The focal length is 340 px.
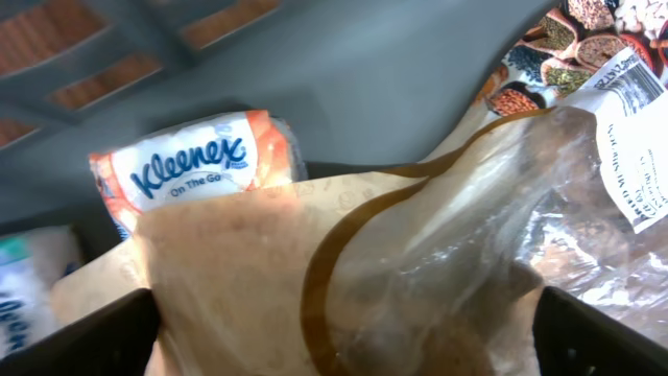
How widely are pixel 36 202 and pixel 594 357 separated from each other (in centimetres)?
16.2

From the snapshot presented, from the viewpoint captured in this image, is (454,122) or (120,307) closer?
(120,307)

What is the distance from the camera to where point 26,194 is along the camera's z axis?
10.7cm

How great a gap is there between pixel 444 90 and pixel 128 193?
108 millimetres

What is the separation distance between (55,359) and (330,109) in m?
0.096

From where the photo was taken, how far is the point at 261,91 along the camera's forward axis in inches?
4.47

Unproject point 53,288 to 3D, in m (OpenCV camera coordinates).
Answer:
(-0.081, 0.029, 0.096)

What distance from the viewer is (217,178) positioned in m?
0.093

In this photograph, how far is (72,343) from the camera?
6.6cm

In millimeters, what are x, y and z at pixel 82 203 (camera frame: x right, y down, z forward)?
(-85, 5, 113)

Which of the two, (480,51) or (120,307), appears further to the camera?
(480,51)

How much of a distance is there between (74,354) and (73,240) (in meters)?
0.059

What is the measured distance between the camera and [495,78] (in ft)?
0.398

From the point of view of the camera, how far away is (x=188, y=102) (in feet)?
0.360

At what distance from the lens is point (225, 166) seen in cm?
9.3

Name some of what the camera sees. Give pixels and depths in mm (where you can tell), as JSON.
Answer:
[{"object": "clear film window", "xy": [423, 266]}, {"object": "Go tissue pack", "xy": [193, 157], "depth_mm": 93}, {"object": "white printed label", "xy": [647, 157]}]

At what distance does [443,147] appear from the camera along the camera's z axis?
4.78 inches

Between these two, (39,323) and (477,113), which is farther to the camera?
(477,113)
